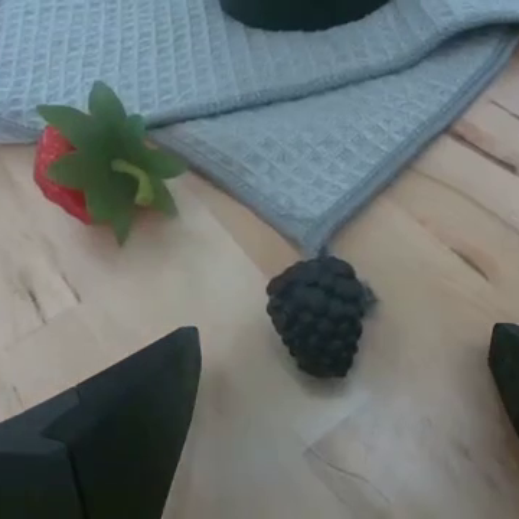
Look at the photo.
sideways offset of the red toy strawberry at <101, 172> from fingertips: Left by 6 centimeters
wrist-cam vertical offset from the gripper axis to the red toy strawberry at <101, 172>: Up by 3 centimeters
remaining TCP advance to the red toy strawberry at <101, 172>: 3 centimeters
